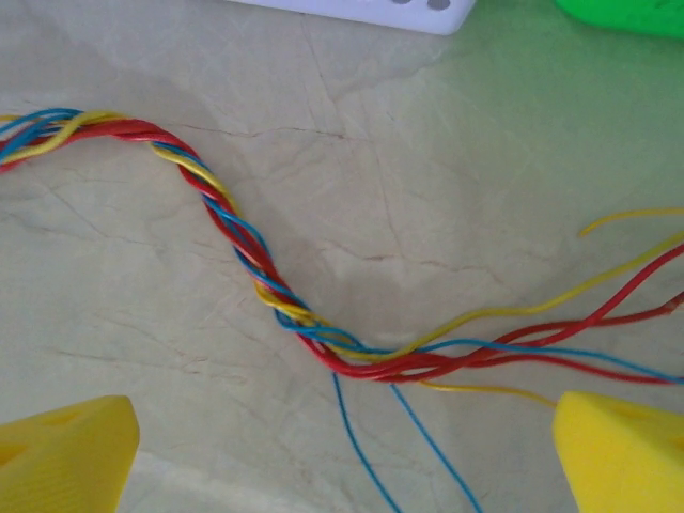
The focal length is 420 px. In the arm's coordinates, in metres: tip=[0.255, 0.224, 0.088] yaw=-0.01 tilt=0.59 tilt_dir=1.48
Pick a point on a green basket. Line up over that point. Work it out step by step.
Green basket: at (647, 16)
Going straight down, the gripper lands at: (332, 371)
Error right in the image ~ 0.130 m
Error up in the image ~ 0.142 m
Image right, in the arm's axes = (cos(yaw), sin(yaw)) = (cos(-0.01), sin(-0.01)) = (1.000, -0.010)
Image up, in the arm's axes = (-sin(yaw), cos(yaw)) = (0.010, 1.000)
Move = error right * image right + error up * image up = 0.130 * (1.000, -0.010) + 0.142 * (0.010, 1.000) = (0.131, 0.141) m
Target = tip + move = (0.255, 0.224) + (0.131, 0.141) = (0.386, 0.365) m
Length of the move = sqrt(0.131**2 + 0.141**2) = 0.192 m
Lined up before moving (within 0.02 m)? 0.192 >= 0.02, so no
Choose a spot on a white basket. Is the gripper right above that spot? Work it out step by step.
White basket: at (435, 16)
Going straight down, the gripper lands at: (332, 371)
Error right in the image ~ 0.042 m
Error up in the image ~ 0.140 m
Image right, in the arm's axes = (cos(yaw), sin(yaw)) = (cos(-0.01), sin(-0.01)) = (1.000, -0.010)
Image up, in the arm's axes = (-sin(yaw), cos(yaw)) = (0.010, 1.000)
Move = error right * image right + error up * image up = 0.042 * (1.000, -0.010) + 0.140 * (0.010, 1.000) = (0.043, 0.140) m
Target = tip + move = (0.255, 0.224) + (0.043, 0.140) = (0.298, 0.364) m
Length of the move = sqrt(0.043**2 + 0.140**2) = 0.146 m
Lined up (within 0.02 m)? 0.146 >= 0.02, so no
